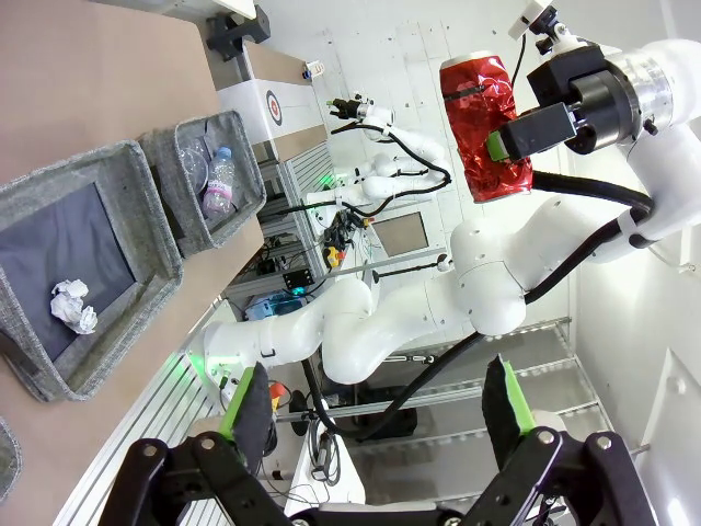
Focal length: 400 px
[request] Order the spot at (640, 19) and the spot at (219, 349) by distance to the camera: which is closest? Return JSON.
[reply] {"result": "spot at (219, 349)"}
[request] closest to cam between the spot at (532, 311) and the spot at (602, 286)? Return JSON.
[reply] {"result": "spot at (602, 286)"}
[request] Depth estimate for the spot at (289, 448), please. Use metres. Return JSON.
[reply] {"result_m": 1.15}
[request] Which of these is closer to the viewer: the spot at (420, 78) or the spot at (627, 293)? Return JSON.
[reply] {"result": "spot at (627, 293)"}
